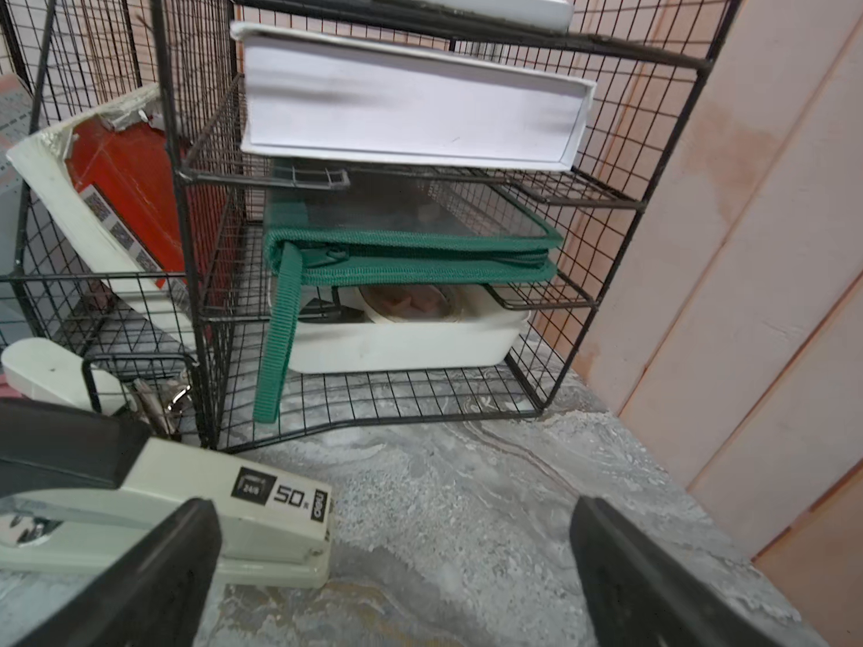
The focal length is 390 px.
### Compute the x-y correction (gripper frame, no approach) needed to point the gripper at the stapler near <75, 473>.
left 121 millimetres, then down 30 millimetres

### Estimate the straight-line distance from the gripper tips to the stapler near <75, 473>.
130 millimetres

